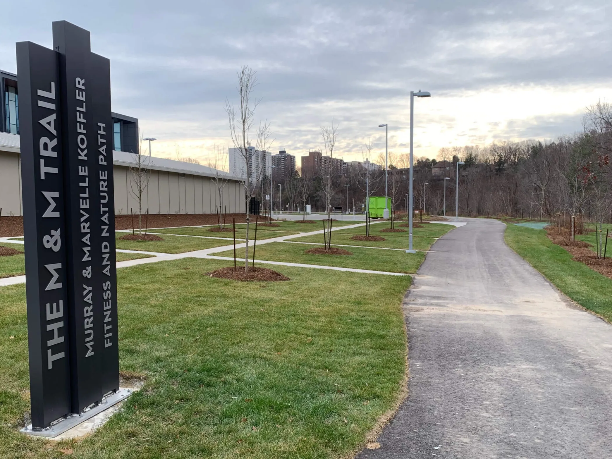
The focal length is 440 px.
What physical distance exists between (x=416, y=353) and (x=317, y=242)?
15.3 m

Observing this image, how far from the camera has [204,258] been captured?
1419cm

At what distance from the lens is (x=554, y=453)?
358 cm

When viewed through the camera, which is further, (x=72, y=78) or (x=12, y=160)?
(x=12, y=160)

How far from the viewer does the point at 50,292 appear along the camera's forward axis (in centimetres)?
348

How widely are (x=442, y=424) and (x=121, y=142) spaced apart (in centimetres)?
5351

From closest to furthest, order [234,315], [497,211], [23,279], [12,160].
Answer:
1. [234,315]
2. [23,279]
3. [12,160]
4. [497,211]

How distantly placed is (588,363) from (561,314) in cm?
309

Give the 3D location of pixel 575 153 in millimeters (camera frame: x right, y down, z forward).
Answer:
(31052, -8761, 52467)

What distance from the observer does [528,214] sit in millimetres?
72036

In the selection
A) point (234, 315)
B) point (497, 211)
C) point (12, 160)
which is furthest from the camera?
point (497, 211)

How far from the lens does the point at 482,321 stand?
796cm

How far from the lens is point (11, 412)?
12.2ft

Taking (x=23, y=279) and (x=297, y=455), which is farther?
(x=23, y=279)

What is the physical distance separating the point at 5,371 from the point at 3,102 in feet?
127

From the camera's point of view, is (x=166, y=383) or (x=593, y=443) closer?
(x=593, y=443)

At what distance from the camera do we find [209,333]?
6.27m

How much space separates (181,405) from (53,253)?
177 centimetres

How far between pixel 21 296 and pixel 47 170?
18.7ft

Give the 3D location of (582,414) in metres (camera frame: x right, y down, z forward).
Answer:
(2.62, 1.76, 4.33)

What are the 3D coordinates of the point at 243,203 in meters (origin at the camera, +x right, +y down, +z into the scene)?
(-7.28, -3.00, 51.27)

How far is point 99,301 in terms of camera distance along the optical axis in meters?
4.03

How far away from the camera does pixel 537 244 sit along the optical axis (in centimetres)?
2335
